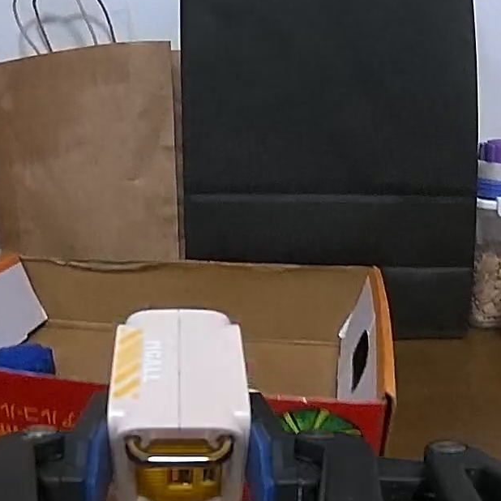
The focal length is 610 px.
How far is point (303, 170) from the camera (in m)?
0.500
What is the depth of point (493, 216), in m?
0.485
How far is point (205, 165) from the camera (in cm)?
51.4
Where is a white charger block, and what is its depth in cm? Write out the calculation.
Location: (178, 376)
Opposite edges: (108, 421), (250, 421)
Size in pixels = 250 − 108 = 142 px
Actual size ≈ 3.0 cm
Distance = focal length × actual size / size in pixels = 610 × 3.0 / 142 = 12.9 cm
